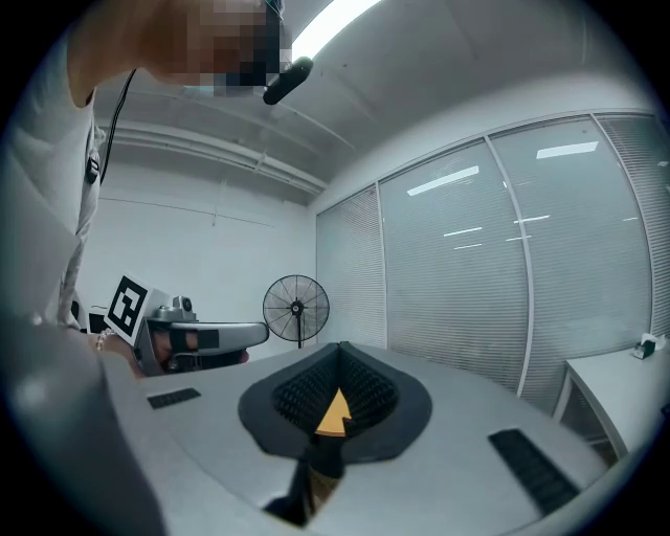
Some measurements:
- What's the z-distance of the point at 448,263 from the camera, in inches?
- 39.5 inches
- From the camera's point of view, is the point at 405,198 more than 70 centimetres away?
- Yes
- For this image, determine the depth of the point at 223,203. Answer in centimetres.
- 164.7 centimetres
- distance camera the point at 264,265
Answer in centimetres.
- 190.5 centimetres
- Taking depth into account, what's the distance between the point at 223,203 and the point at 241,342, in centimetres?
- 218.1 centimetres
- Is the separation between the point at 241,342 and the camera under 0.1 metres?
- No
